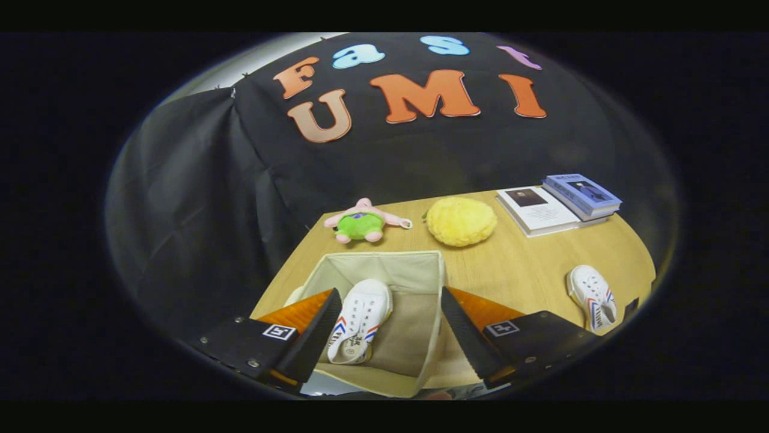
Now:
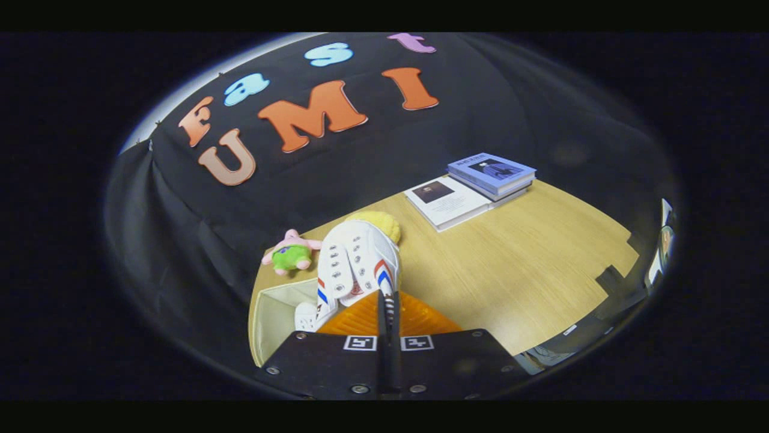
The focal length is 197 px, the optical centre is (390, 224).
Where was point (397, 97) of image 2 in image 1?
[510, 100]
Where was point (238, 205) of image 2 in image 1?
[314, 161]
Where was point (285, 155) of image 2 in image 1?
[385, 125]
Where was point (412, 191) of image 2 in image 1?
[505, 192]
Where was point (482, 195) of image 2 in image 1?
[573, 213]
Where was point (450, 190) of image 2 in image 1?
[544, 200]
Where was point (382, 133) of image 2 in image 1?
[487, 129]
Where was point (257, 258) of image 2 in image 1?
[309, 221]
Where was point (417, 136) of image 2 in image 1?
[517, 141]
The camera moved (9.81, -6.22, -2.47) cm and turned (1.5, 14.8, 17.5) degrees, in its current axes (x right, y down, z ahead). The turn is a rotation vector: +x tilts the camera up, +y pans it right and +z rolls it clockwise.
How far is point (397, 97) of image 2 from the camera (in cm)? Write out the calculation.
Same point in image 1: (510, 100)
Lens distortion: too large to triangulate
Depth ≈ 64.3 cm
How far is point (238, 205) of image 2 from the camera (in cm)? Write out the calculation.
Same point in image 1: (314, 161)
Lens distortion: too large to triangulate
Depth ≈ 75.6 cm
